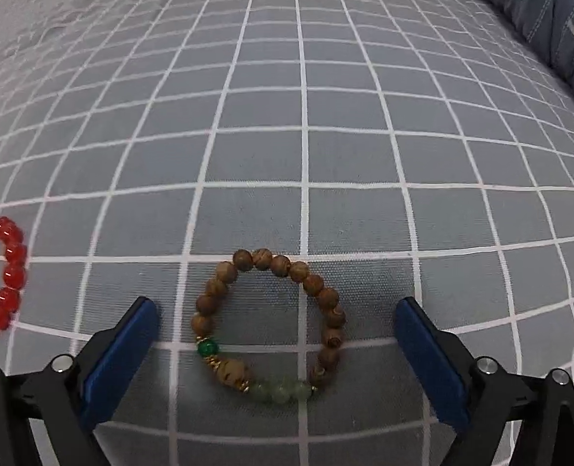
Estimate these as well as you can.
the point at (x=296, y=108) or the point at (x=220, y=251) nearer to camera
point at (x=220, y=251)
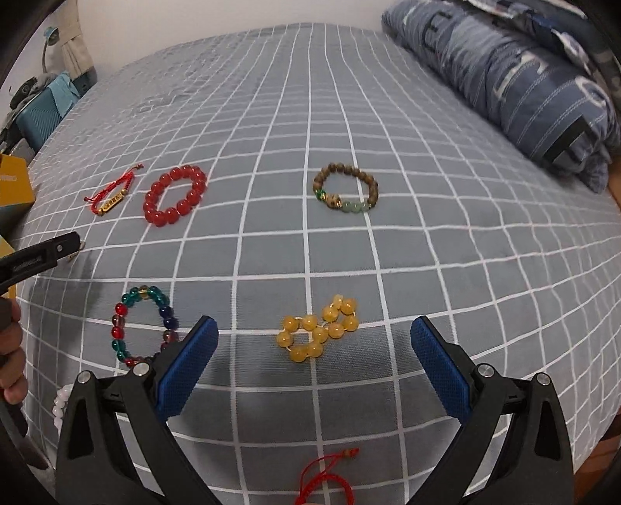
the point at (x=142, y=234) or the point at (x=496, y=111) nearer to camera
point at (x=142, y=234)
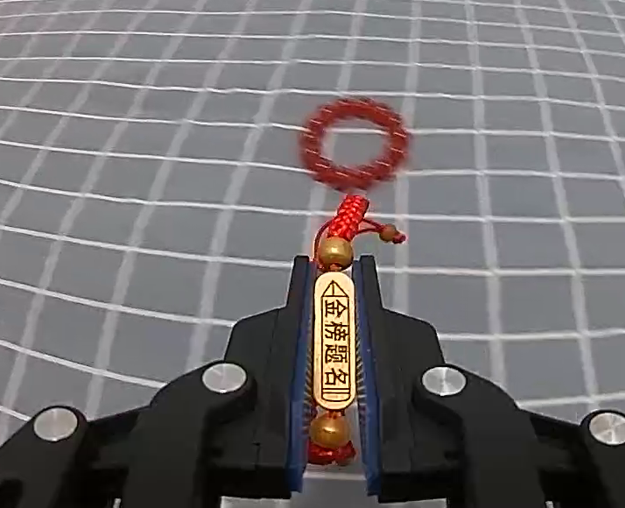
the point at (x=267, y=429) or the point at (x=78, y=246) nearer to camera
point at (x=267, y=429)
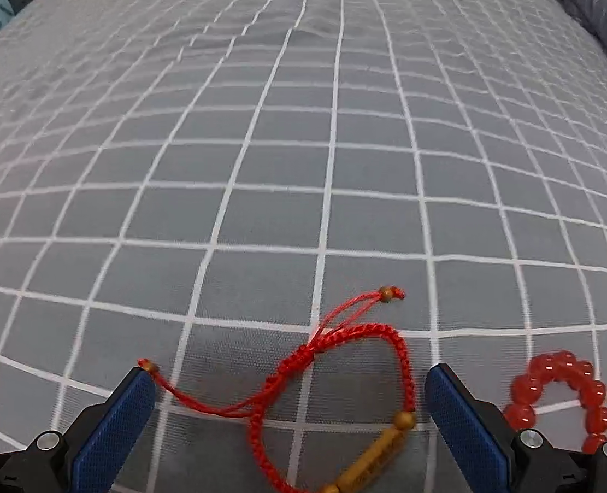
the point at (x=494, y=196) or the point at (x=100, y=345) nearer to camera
point at (x=100, y=345)
